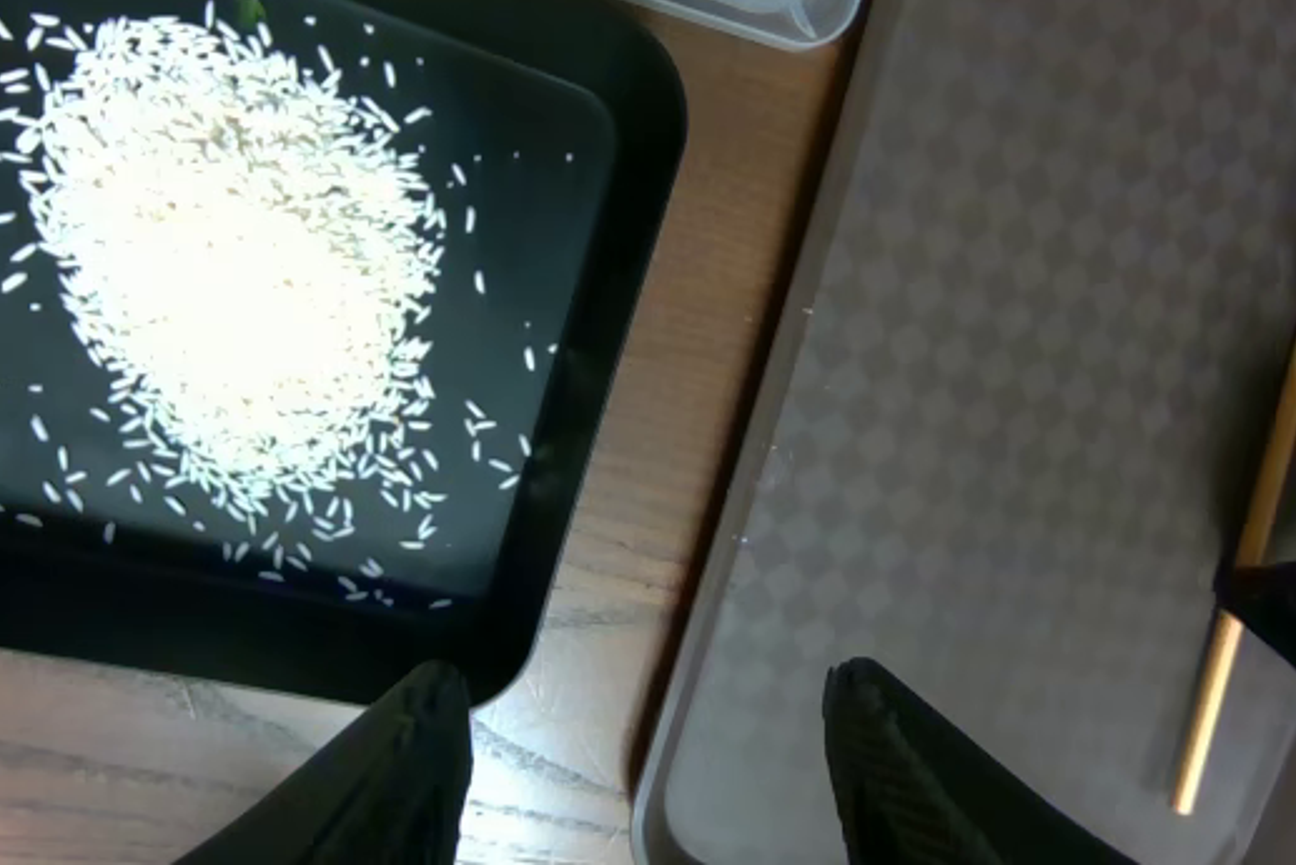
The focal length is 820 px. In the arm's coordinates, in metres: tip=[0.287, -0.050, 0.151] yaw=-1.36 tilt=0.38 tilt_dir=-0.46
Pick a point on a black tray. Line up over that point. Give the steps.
Black tray: at (542, 76)
Going straight down, the gripper lands at: (510, 444)
Offset right in the image ≈ 0.009 m
Offset up in the image ≈ 0.106 m
Image right, in the arm's axes = (cos(yaw), sin(yaw)) = (cos(-1.36), sin(-1.36)) = (0.209, -0.978)
Image up, in the arm's axes = (-sin(yaw), cos(yaw)) = (0.978, 0.209)
Move = offset right · image right + offset up · image up = 0.009 · (0.209, -0.978) + 0.106 · (0.978, 0.209) = (0.106, 0.013) m
Target = tip + move = (0.287, -0.050) + (0.106, 0.013) = (0.393, -0.037) m
Distance to move = √(0.106² + 0.013²) = 0.107 m
Lined up before moving (within 0.02 m)? 0.107 ≥ 0.02, so no
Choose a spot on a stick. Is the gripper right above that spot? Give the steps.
Stick: at (1294, 389)
Going straight down, the gripper lands at: (510, 444)
Offset right in the image ≈ 0.297 m
Offset up in the image ≈ 0.013 m
Image right, in the arm's axes = (cos(yaw), sin(yaw)) = (cos(-1.36), sin(-1.36)) = (0.209, -0.978)
Image up, in the arm's axes = (-sin(yaw), cos(yaw)) = (0.978, 0.209)
Move = offset right · image right + offset up · image up = 0.297 · (0.209, -0.978) + 0.013 · (0.978, 0.209) = (0.075, -0.288) m
Target = tip + move = (0.287, -0.050) + (0.075, -0.288) = (0.362, -0.338) m
Distance to move = √(0.075² + (-0.288)²) = 0.298 m
Lined up (within 0.02 m)? 0.298 ≥ 0.02, so no
